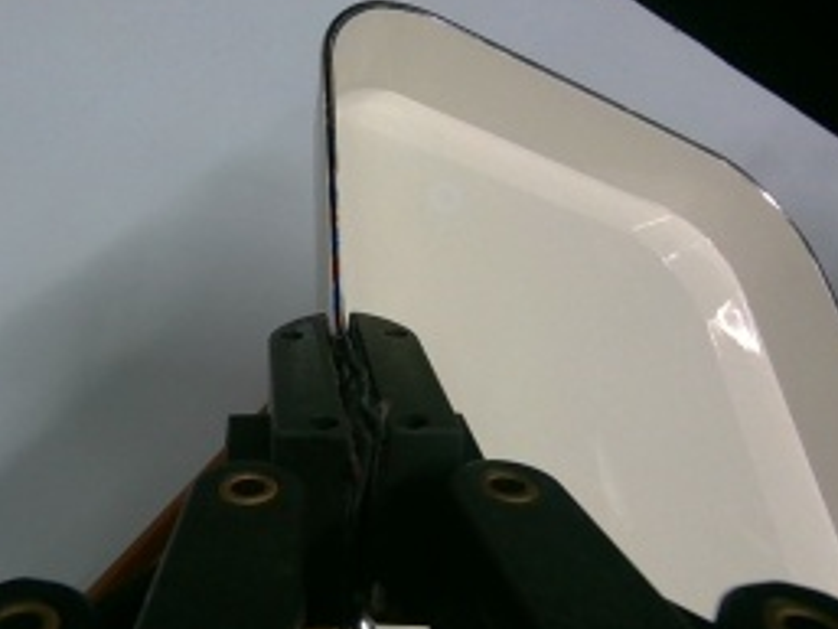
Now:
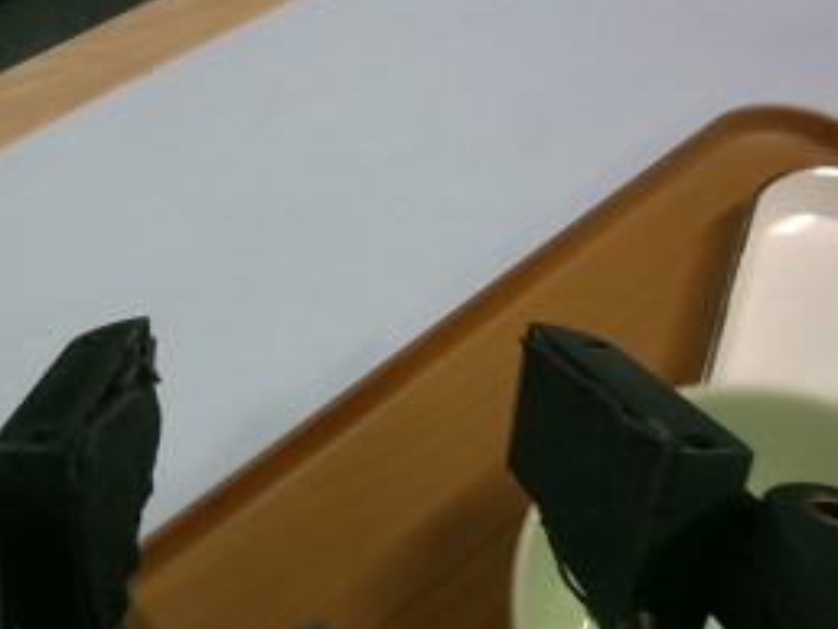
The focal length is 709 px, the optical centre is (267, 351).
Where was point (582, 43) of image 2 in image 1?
[307, 97]
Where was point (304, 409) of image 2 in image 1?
out of view
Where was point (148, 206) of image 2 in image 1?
out of view
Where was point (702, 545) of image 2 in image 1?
on the gripper
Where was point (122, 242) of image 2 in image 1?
out of view
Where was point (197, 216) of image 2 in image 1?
out of view
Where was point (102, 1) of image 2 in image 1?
out of view
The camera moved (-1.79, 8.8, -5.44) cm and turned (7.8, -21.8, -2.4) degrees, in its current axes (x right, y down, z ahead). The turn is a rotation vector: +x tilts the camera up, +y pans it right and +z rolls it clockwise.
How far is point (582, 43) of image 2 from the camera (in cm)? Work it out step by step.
Match in image 1: (307, 97)
Lens distortion: small
Corrected for the turn = (307, 97) rotated by (-7.8, 21.8, 2.4) degrees = (600, 190)
Shift in y = 190 − 43 = 147 px
Pixels from centre = 190 − 351 = -161 px
Depth = (focal length × move down − pixels from centre × move ahead) / shift = (709 × 8.8 − (-161) × (-5.44)) / 147 = (6239.2 − 875.84) / 147 = 5363.36 / 147 = 36.5 cm
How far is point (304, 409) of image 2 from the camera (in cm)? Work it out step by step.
Match in image 1: out of view, so can't triangulate
Estimated depth ≈ 25.3 cm
